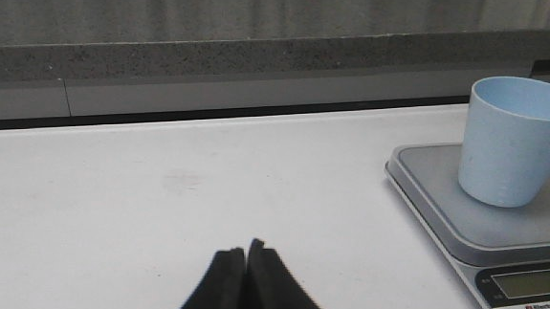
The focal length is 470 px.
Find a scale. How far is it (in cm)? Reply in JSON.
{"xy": [495, 246], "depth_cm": 33.4}
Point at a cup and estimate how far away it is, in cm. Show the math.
Pixel: (504, 168)
Edges: (504, 77), (504, 207)
Size in pixels = 207 - 77 = 130 px
Actual size ≈ 10.3 cm
Depth = focal length * actual size / size in pixels = 470 * 10.3 / 130 = 37.2 cm
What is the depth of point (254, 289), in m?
0.102
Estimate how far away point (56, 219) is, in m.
0.404
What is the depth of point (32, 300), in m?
0.329
